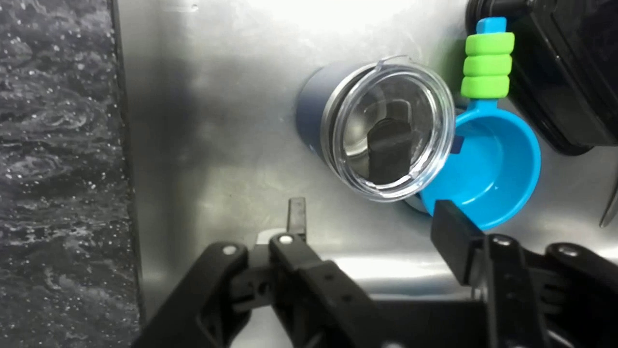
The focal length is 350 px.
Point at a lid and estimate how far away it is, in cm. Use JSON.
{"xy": [393, 129], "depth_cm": 23.5}
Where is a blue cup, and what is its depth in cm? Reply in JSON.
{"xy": [485, 179], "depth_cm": 37.4}
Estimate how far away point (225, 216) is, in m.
0.331
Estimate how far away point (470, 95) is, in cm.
30.5
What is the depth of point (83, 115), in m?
0.163
